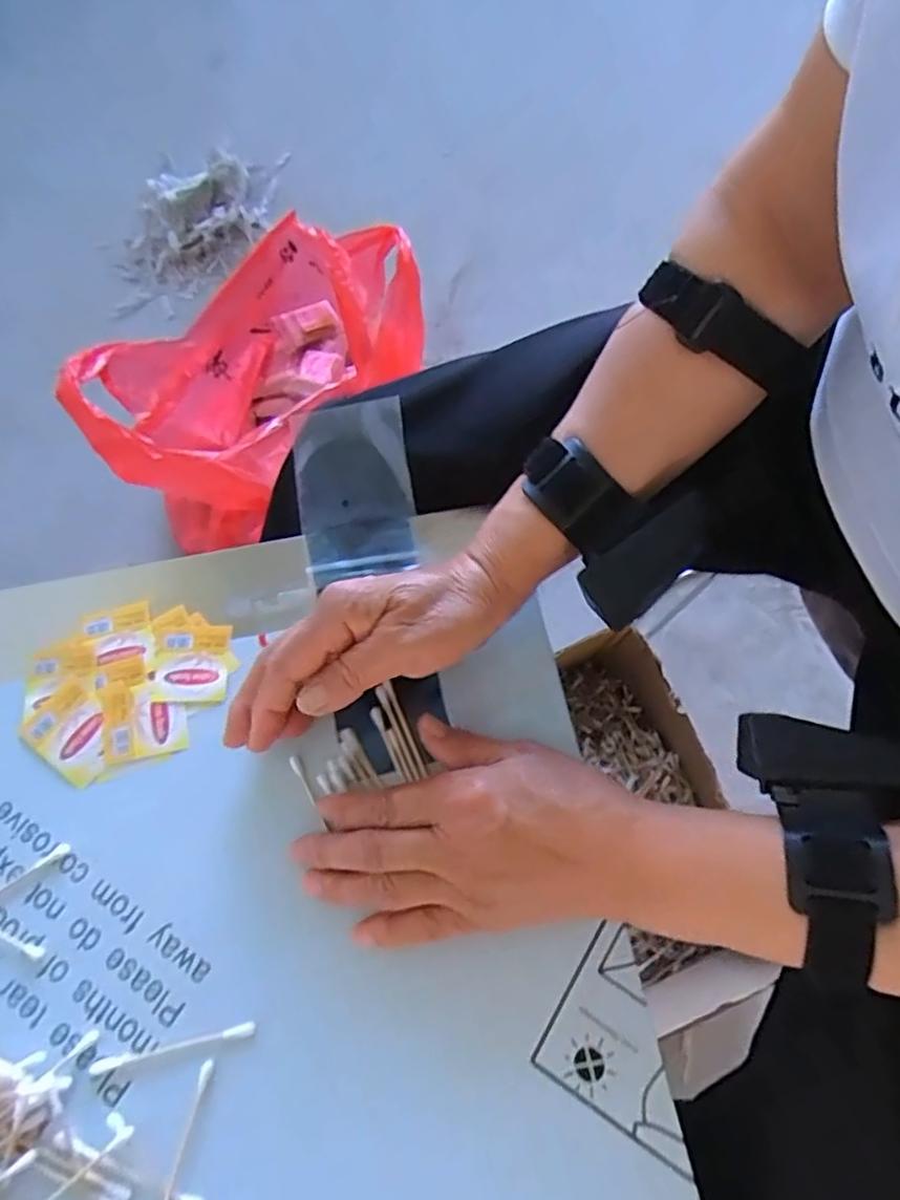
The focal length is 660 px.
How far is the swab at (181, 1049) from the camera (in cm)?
30.1
